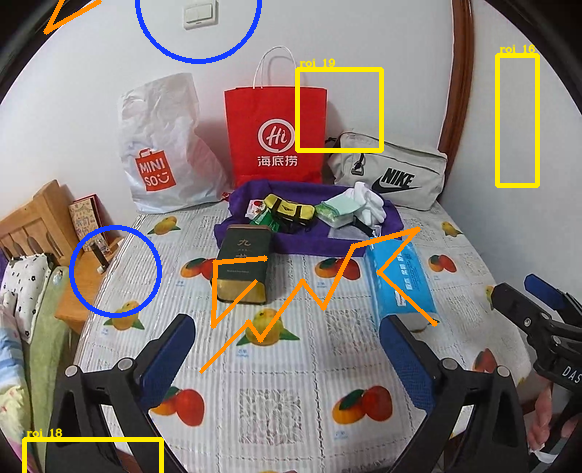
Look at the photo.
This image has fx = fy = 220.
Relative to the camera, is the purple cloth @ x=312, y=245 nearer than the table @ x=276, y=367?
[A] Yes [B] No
[B] No
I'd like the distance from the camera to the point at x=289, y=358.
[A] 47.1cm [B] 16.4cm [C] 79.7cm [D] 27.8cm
[D] 27.8cm
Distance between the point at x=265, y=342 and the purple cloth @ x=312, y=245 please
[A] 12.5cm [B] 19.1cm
[B] 19.1cm
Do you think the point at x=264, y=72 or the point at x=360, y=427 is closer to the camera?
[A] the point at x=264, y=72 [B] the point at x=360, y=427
[B] the point at x=360, y=427
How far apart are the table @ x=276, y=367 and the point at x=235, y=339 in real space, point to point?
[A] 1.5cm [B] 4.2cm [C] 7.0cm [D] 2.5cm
[C] 7.0cm
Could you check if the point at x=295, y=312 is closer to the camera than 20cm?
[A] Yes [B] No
[B] No
